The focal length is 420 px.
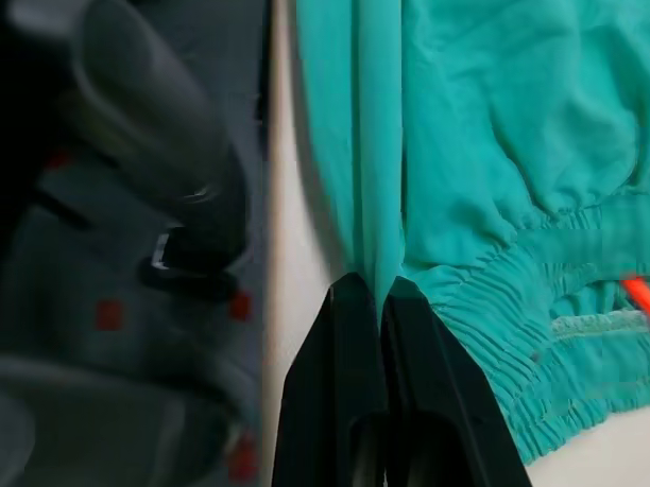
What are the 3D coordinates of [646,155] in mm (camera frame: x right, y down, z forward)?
(95, -26, 122)

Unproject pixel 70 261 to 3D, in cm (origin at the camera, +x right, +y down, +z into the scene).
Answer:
(-50.8, 3.6, 82.9)

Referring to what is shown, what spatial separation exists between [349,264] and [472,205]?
0.134ft

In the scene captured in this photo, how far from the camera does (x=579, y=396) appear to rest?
110 mm

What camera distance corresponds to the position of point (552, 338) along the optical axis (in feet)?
0.36

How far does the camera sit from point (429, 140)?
116mm

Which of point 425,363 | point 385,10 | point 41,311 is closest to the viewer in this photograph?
point 425,363

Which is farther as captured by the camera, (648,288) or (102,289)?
(102,289)

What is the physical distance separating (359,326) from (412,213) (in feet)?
0.17

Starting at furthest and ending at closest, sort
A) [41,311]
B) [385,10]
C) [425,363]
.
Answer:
1. [41,311]
2. [385,10]
3. [425,363]

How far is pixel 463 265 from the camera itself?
0.11 meters

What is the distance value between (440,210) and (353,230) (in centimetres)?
3.0

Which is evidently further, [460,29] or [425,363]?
[460,29]

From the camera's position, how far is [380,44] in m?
0.10

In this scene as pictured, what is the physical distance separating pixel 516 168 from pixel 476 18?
0.04m

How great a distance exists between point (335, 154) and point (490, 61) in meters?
0.06

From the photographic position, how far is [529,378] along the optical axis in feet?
0.34

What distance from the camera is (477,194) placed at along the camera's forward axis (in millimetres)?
113

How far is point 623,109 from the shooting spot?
0.409ft

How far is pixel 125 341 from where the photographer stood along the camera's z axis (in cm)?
81.1

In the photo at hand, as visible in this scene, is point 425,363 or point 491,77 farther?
point 491,77

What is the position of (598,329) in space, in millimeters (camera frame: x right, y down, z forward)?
(77, 24, 117)

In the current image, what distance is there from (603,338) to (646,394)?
0.064 feet
